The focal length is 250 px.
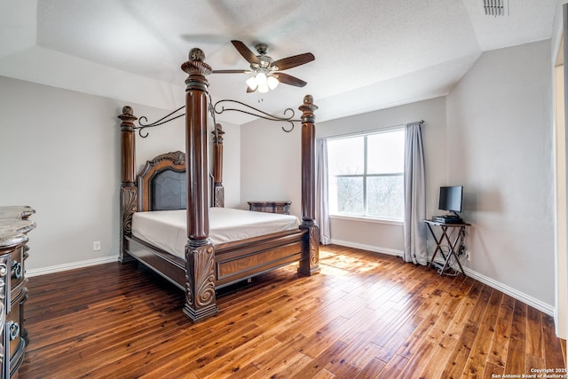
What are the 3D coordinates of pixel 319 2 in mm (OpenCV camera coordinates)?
(310, -1654, 2211)

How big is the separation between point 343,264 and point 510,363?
2180 mm

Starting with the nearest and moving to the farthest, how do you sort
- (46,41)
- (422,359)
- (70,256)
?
1. (422,359)
2. (46,41)
3. (70,256)

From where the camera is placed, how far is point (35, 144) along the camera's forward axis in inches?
129

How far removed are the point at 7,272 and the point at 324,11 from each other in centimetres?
281

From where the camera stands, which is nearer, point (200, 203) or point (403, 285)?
point (200, 203)

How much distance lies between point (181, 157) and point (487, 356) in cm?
460

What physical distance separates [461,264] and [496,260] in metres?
0.62

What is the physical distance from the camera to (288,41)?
278 cm

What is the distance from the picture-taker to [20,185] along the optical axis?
125 inches

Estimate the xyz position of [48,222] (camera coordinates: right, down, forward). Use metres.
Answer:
(-3.16, 0.44, 3.35)

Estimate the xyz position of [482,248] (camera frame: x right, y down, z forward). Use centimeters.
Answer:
(244, 72, 308)

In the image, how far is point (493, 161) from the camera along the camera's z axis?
9.41 ft

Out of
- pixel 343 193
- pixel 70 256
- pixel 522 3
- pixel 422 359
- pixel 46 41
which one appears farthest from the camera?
pixel 343 193

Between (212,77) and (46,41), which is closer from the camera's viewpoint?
(46,41)

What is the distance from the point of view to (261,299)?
8.57 feet

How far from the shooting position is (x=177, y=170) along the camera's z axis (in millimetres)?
4430

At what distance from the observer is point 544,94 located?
2326mm

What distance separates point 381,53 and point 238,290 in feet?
10.7

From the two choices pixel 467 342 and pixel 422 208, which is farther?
pixel 422 208

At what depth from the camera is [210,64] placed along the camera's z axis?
3.33m

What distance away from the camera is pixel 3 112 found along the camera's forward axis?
3.08m

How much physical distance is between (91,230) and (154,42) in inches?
110
